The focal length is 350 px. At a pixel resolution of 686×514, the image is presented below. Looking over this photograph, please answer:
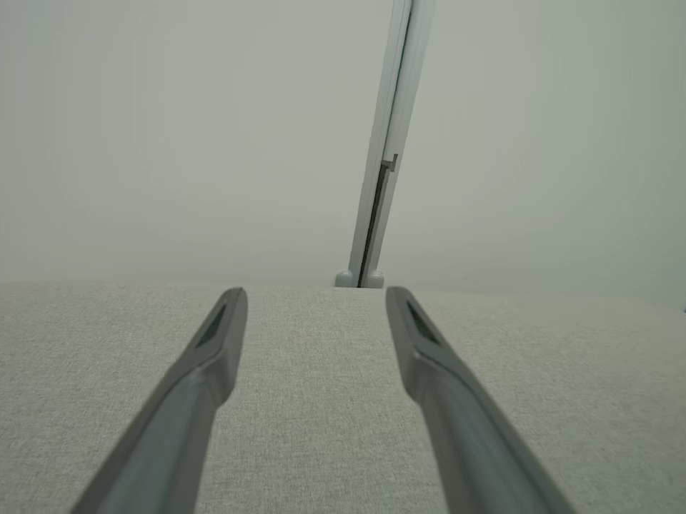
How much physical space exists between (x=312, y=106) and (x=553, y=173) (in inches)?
21.03

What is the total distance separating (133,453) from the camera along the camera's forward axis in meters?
0.051

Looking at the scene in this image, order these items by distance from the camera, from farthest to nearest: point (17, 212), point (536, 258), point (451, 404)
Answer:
point (536, 258), point (17, 212), point (451, 404)

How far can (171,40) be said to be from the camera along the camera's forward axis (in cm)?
56.6

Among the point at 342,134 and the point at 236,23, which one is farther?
the point at 342,134

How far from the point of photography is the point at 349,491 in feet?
0.656

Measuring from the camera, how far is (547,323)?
44.2 cm

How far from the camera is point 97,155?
2.013 feet

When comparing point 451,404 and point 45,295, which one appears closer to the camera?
point 451,404

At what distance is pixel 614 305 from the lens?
1.798ft

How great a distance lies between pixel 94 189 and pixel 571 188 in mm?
989

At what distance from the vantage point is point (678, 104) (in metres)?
0.759

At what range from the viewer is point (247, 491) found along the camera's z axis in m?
0.191

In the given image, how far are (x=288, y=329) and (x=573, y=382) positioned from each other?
272mm

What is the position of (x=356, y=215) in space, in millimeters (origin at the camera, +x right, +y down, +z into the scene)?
(27, -88, 750)

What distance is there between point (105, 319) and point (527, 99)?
79.4cm

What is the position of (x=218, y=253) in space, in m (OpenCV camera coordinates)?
(-0.266, -0.008, 0.731)

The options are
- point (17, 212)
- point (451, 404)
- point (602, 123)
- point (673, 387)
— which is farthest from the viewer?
point (602, 123)

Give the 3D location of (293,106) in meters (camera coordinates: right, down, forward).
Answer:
(-0.092, -0.273, 0.641)

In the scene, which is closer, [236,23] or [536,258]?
[236,23]

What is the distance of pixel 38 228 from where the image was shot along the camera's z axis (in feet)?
2.113

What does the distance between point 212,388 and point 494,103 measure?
0.776m

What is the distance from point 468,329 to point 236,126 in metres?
0.521
